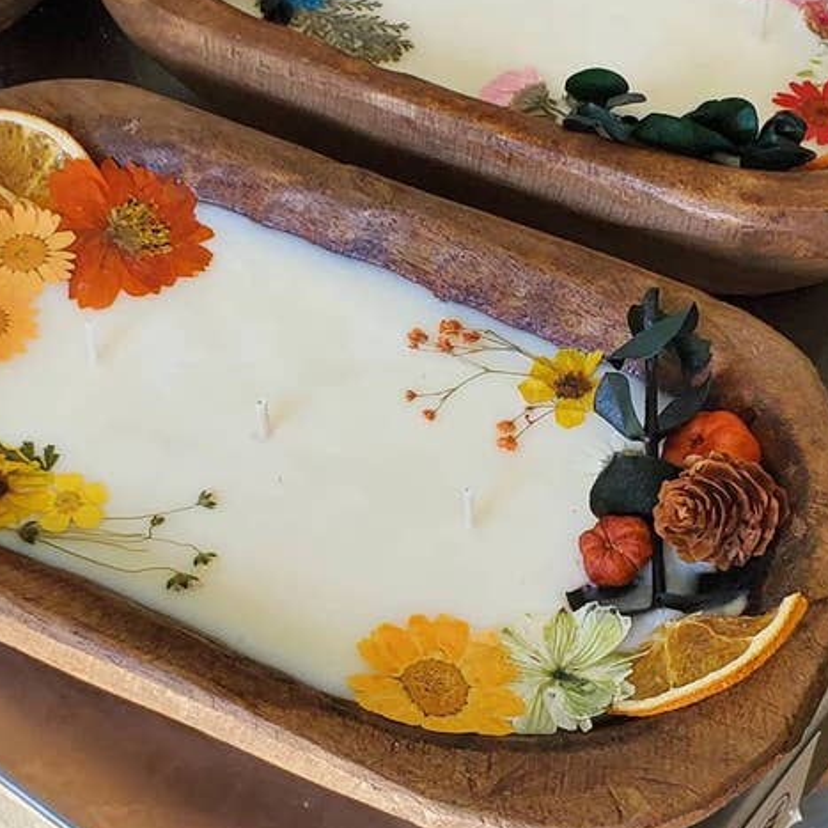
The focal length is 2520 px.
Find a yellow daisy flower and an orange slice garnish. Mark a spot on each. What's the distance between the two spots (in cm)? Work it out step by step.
Yellow daisy flower: pixel (438, 678), depth ≈ 61.0 cm
Orange slice garnish: pixel (704, 656), depth ≈ 59.0 cm
Gap in the image plane ≈ 6.2 cm
Depth gap = 61.0 - 59.0 = 2.0 cm
Distance = √(gap in the image plane² + depth gap²) = √(6.2² + 2.0²) = 6.5 cm
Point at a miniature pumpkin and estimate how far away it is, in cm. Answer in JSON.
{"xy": [711, 438], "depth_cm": 63.7}
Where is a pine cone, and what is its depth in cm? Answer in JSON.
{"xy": [720, 511], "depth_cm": 61.2}
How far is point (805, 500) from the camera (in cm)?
61.7
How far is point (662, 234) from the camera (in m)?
0.687
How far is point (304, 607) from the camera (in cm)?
63.2
